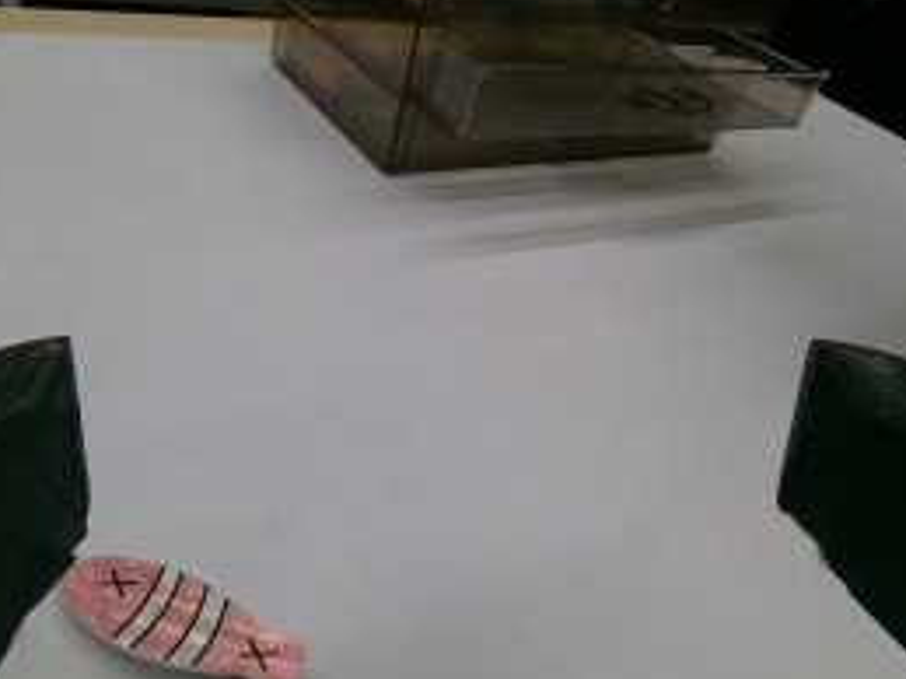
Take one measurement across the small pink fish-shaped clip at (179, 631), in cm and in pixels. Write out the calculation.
Real size ~ 1.9 cm
Opposite edges: (167, 668), (197, 578)
Apparent size = sqrt((197 - 167)**2 + (668 - 578)**2) = 95 px
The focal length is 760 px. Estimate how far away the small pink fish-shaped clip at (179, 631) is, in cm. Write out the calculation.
Distance = focal length * real size / apparent size = 760 * 1.9 / 95 = 15.2 cm
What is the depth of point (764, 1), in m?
0.392
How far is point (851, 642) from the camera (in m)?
0.198
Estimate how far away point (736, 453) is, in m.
0.247
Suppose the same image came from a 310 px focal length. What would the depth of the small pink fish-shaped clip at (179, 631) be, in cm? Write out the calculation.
Distance = focal length * real size / apparent size = 310 * 1.9 / 95 = 6.2 cm
